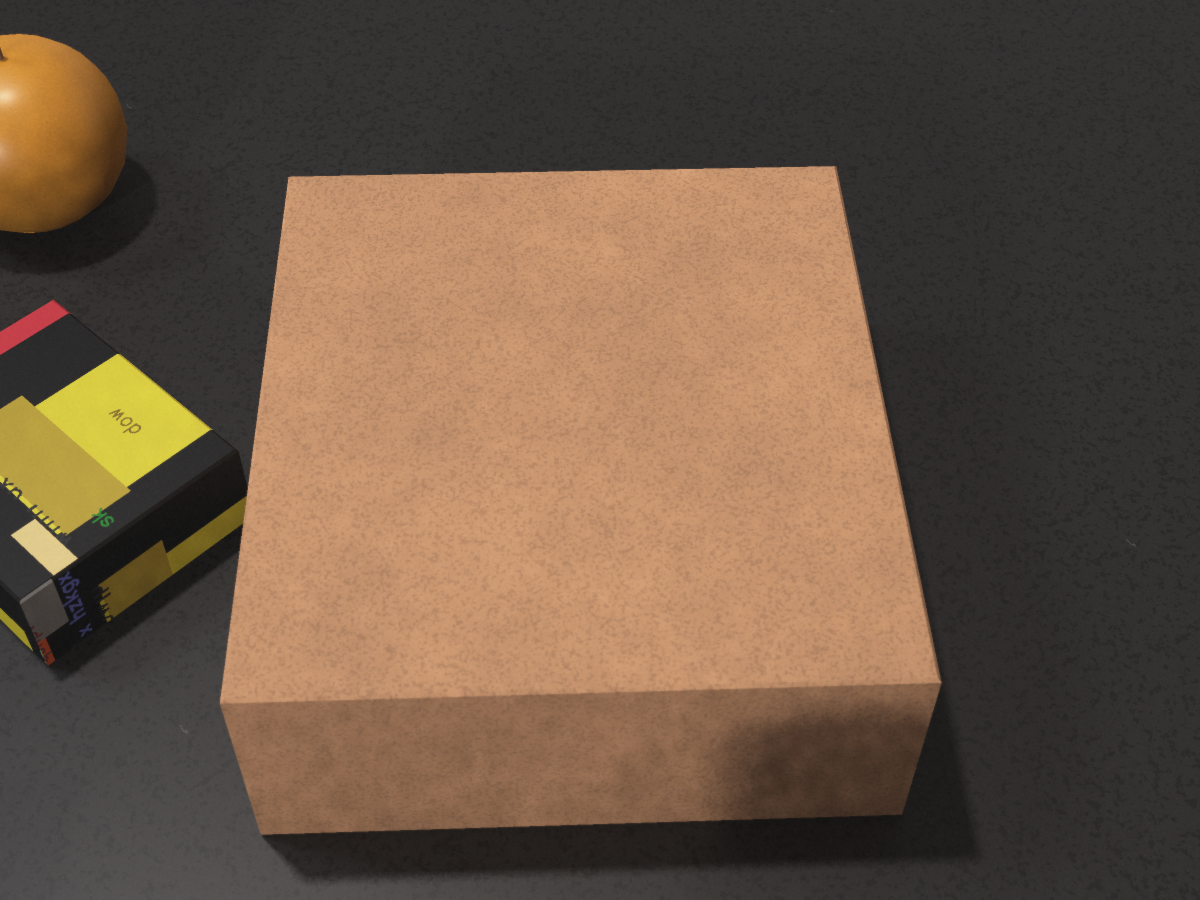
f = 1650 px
<question>Depth reading at the surface at (344, 330)?</question>
<answer>Roughly 42.2 cm.</answer>
<question>how far is the surface at (848, 369) from the box at (97, 482) in real life</question>
<answer>approx 19.5 cm</answer>
<question>For this image, determine the depth of the box at (97, 482).</question>
<answer>The box at (97, 482) sits about 42.9 cm away.</answer>
<question>Depth of the surface at (93, 588) from the viewer?</question>
<answer>I'd say 42.2 cm.</answer>
<question>how far is it the surface at (93, 588) to the surface at (583, 358)</question>
<answer>Roughly 13.8 cm in a straight line.</answer>
<question>Pick the farther one: the surface at (1134, 444) or the surface at (419, 595).</question>
<answer>It's the surface at (1134, 444).</answer>
<question>Tell which is farther away: the surface at (976, 157) or the surface at (848, 369).</question>
<answer>It would be the surface at (976, 157).</answer>
<question>What's the straight distance from the surface at (344, 330) over to the surface at (976, 157)?</question>
<answer>Around 24.9 cm, point to point.</answer>
